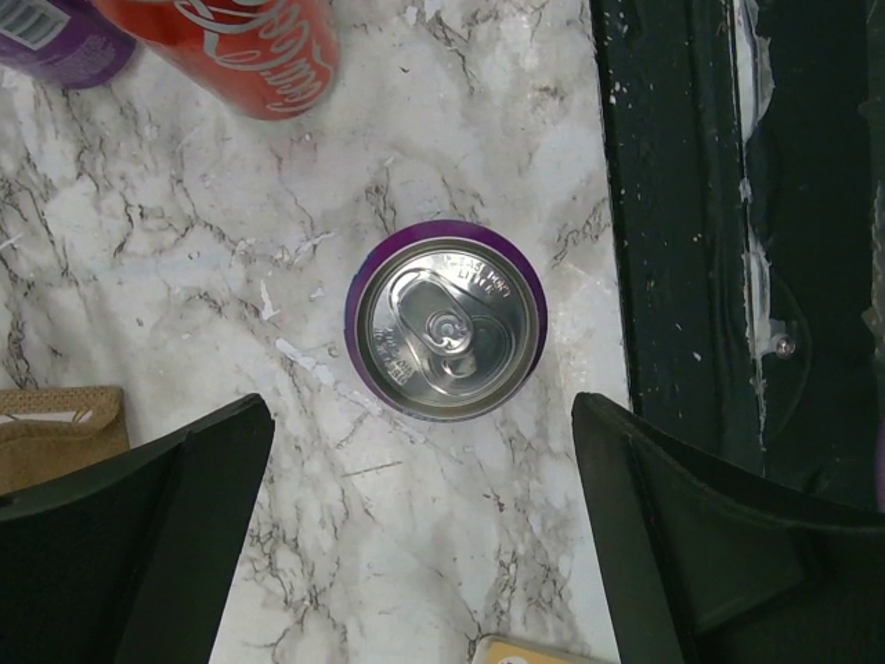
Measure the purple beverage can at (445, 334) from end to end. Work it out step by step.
True size ≈ 6.0 cm
Edge pixels: (445, 220), (445, 421)
Apparent size = 421 - 220 = 201 px
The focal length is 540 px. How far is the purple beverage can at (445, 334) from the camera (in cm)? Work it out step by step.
Distance from the camera = focal length · true size / apparent size = 540 · 6.0 / 201 = 16.1 cm
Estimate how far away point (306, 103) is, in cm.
24.1
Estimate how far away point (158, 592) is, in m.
0.09
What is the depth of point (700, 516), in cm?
7.5
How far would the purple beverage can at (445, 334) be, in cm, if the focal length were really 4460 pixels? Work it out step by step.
Distance from the camera = focal length · true size / apparent size = 4460 · 6.0 / 201 = 133.1 cm
